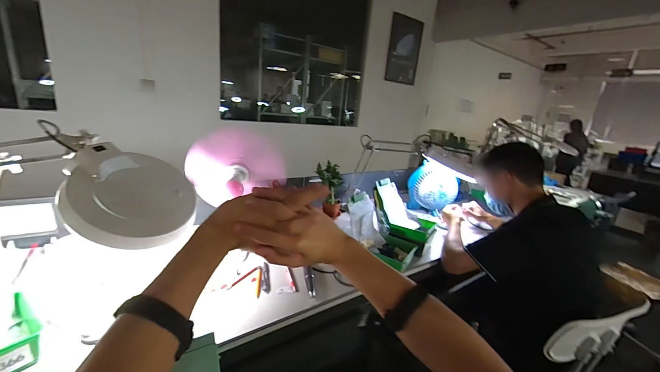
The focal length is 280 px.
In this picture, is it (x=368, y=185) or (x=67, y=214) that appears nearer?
(x=67, y=214)

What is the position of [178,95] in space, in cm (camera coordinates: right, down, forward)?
(-119.6, -71.7, 220.9)

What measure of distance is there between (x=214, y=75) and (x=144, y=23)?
0.55 meters

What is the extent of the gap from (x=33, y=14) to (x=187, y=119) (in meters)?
1.00

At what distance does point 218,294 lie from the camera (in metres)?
0.70

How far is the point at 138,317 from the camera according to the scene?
0.26m

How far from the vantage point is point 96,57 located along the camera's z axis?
189.5 cm

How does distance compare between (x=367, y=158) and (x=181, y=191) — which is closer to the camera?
(x=181, y=191)

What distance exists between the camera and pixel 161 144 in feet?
7.21

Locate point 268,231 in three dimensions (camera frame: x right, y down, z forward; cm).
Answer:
(-8.4, 6.2, 38.2)

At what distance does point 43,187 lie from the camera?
688 millimetres

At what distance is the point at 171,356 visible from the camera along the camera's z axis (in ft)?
0.87

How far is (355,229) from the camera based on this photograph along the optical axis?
893 millimetres

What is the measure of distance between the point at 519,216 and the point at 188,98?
235.9 cm

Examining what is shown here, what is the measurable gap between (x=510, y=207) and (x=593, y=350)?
0.49 m

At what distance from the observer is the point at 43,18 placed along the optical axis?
1738mm

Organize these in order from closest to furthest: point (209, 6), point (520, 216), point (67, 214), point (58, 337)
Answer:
1. point (67, 214)
2. point (58, 337)
3. point (520, 216)
4. point (209, 6)

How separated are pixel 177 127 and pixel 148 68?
45.4 cm

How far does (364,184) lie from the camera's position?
4.539 feet

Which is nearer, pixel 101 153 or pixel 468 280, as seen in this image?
pixel 101 153

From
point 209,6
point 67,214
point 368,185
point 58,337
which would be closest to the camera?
point 67,214

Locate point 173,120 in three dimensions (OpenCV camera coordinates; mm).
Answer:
(-1248, -524, 2226)

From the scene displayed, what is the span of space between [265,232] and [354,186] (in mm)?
1053
